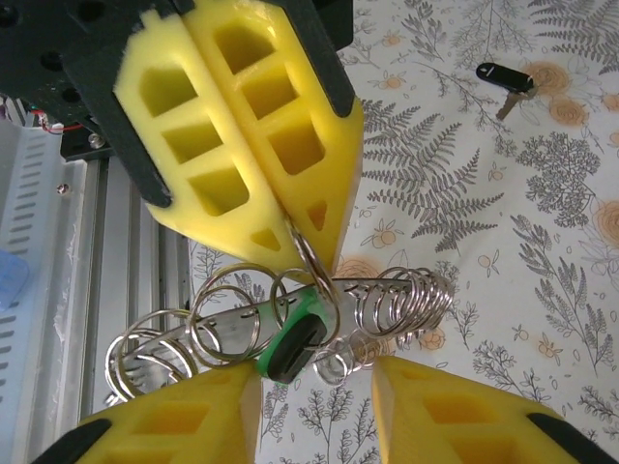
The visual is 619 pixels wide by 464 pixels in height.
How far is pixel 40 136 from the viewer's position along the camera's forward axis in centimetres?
35.1

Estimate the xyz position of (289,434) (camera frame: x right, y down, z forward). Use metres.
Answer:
(-0.013, 0.119, 0.221)

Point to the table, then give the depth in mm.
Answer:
[435,232], 270 mm

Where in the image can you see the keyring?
[387,332]

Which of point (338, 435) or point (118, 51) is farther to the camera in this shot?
point (338, 435)

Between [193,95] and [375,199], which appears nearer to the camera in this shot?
[193,95]

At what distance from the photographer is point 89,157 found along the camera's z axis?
1.077 ft

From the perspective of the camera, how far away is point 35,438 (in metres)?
0.232

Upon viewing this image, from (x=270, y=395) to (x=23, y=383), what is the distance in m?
0.167

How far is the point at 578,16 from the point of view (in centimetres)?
35.6

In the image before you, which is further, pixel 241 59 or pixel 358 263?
pixel 358 263

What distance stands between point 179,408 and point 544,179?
29.9 centimetres

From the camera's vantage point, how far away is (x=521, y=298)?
0.800ft

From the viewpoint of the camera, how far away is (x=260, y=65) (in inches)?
3.08

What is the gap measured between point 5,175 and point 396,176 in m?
0.341

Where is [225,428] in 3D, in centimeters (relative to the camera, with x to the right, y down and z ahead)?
(-1.4, 3.2, 6.1)

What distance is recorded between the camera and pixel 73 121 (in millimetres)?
115

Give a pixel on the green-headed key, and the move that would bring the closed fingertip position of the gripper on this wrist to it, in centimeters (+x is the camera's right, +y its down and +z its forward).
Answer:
[295,338], offset (-0.5, -1.1, -0.8)

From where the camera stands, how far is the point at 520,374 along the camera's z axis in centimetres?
22.4
